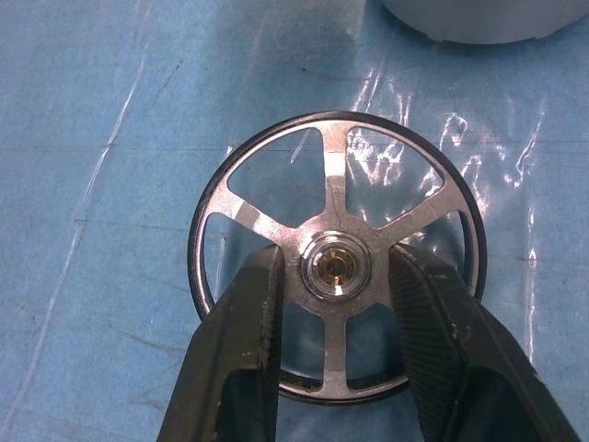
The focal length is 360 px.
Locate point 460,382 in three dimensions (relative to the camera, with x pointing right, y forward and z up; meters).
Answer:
(0.028, 0.061, -0.027)

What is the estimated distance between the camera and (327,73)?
0.143 m

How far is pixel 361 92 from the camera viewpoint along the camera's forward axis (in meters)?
0.137

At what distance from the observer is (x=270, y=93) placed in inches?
5.79

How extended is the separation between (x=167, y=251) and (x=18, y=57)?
15.0 cm

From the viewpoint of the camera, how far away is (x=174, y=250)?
5.51 inches

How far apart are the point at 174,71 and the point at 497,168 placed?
0.140 meters

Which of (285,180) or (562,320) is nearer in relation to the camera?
(562,320)

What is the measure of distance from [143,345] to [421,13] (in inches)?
6.16

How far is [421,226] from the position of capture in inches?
4.13

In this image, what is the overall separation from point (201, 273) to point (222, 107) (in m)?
0.073

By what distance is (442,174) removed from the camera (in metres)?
0.109

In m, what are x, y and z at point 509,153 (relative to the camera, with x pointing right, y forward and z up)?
(0.071, 0.117, 0.024)

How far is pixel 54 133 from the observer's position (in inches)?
6.75

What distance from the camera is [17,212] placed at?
16.5cm

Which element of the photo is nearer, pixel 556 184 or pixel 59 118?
pixel 556 184

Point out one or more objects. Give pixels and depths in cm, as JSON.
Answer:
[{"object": "spoked rotor", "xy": [337, 267], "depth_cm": 9.8}]

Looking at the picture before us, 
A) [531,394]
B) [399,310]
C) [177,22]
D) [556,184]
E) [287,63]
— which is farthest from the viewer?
[177,22]
